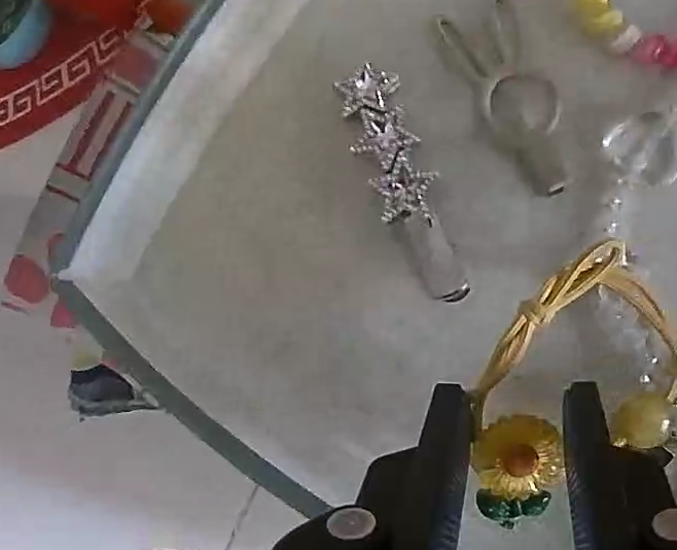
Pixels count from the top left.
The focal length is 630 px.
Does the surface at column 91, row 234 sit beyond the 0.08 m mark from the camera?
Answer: Yep
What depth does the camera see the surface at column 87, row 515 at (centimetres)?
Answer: About 84.4 cm from the camera.
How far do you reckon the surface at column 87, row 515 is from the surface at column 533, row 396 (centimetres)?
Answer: Looks like 88.3 cm.
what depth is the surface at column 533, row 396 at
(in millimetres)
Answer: Its depth is about 144 mm.
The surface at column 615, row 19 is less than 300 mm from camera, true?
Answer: Yep
